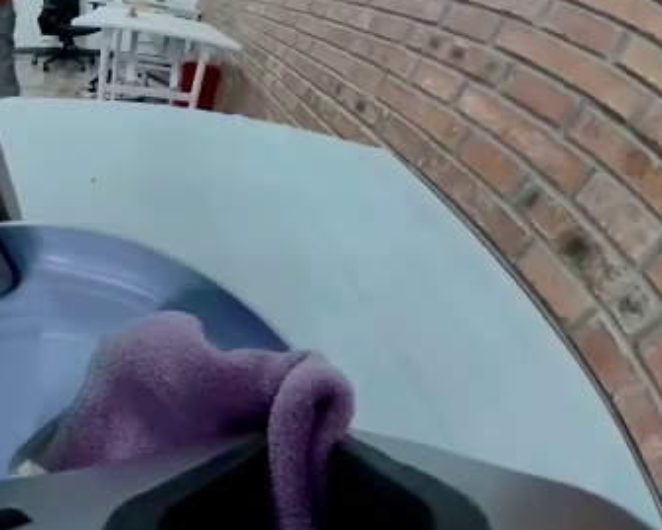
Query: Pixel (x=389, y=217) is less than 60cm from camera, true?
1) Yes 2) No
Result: 1)
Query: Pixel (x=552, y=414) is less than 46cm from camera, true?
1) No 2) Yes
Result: 2)
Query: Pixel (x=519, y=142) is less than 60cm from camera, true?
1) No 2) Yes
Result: 2)
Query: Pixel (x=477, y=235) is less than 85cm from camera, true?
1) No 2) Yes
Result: 2)
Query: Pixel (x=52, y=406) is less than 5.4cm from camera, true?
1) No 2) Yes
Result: 1)
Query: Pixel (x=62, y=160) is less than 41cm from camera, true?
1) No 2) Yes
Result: 2)
